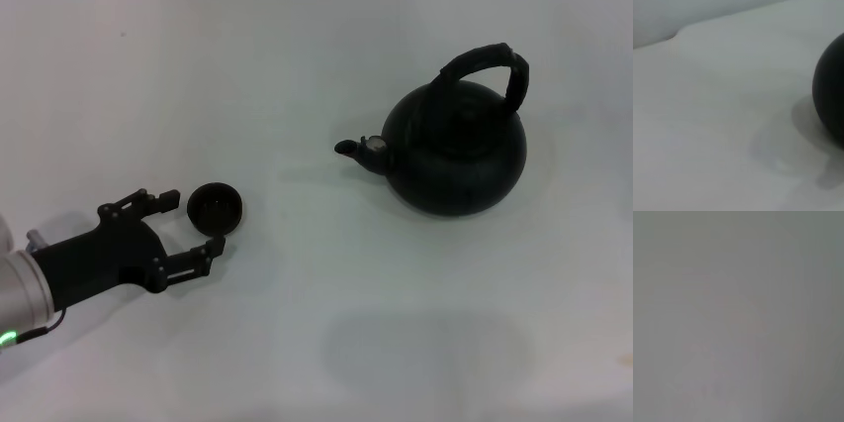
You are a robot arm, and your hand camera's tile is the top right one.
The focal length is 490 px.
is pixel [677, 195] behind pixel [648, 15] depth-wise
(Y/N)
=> N
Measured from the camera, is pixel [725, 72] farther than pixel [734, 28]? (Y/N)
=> N
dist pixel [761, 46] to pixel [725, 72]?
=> 9.8cm
